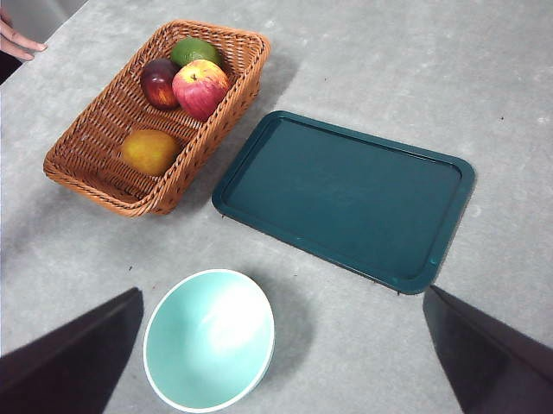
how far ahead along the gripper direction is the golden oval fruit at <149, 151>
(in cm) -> It's 36.9 centimetres.
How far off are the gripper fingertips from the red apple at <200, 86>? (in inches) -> 16.1 inches from the fingertips.
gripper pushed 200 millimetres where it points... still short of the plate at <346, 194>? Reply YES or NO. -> YES
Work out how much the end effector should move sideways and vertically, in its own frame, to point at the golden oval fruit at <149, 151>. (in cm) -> The in-plane displacement from the gripper axis to the golden oval fruit at <149, 151> amounts to 16.6 centimetres to the left and 3.9 centimetres down.
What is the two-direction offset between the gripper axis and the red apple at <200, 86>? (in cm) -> The alignment correction needed for the red apple at <200, 86> in the tool frame is 10.1 centimetres to the left and 3.6 centimetres up.
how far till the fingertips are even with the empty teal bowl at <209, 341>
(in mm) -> The empty teal bowl at <209, 341> is 216 millimetres ahead.
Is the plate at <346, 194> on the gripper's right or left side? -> I'm going with right.
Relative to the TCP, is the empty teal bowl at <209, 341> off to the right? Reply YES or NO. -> NO
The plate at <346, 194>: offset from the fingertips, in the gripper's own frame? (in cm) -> The fingertips will meet the plate at <346, 194> after a gripper-frame move of 7.0 centimetres to the right, 7.4 centimetres down and 30.9 centimetres forward.
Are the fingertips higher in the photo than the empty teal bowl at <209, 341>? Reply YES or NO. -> YES.
